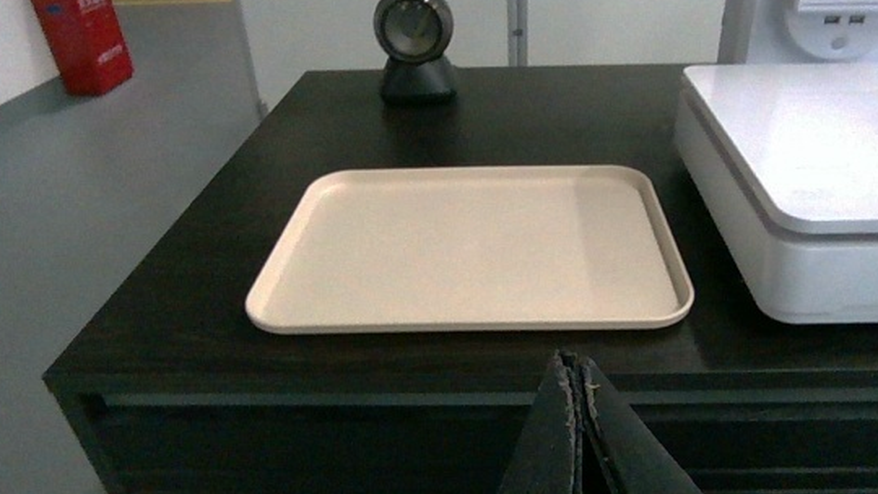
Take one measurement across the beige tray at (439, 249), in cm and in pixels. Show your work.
Real span ≈ 30.3 cm
Edges: (271, 252), (674, 246)
Span in pixels = √((674 - 271)² + (252 - 246)²) = 403 px
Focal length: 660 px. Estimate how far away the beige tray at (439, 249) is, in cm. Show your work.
Distance = focal length × real span / span in pixels = 660 × 30.3 / 403 = 49.6 cm
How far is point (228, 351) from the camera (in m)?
0.420
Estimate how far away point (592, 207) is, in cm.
55.9
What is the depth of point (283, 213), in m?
0.571
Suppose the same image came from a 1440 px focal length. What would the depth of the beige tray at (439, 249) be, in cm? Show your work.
Distance = focal length × real span / span in pixels = 1440 × 30.3 / 403 = 108.3 cm
